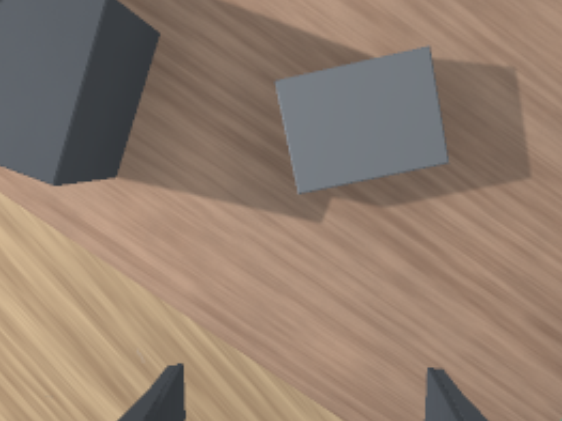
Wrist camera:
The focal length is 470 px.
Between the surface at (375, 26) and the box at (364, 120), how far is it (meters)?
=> 0.057
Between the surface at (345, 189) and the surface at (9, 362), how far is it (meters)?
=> 0.227
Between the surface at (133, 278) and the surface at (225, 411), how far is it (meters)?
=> 0.097
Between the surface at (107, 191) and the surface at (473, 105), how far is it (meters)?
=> 0.205
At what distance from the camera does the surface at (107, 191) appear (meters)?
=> 0.266
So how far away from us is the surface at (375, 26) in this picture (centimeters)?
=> 24.5
